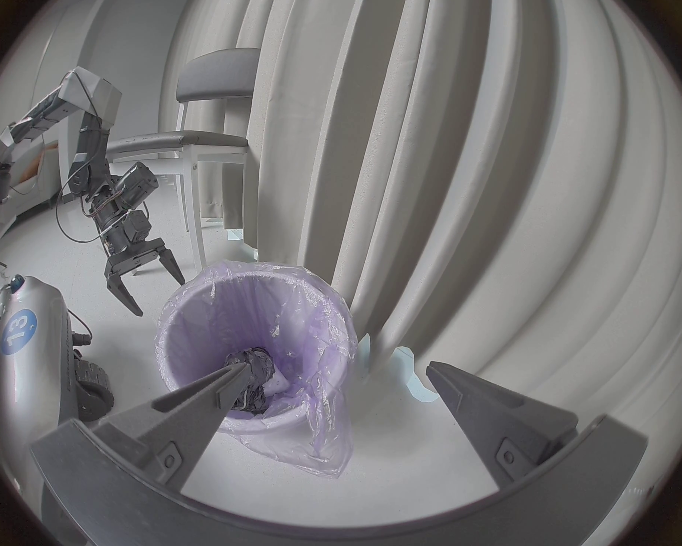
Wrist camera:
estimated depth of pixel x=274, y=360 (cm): 31.2
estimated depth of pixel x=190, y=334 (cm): 20.7
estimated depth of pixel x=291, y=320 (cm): 29.2
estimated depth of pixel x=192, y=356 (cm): 19.9
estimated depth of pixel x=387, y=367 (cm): 47.4
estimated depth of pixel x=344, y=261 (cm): 35.5
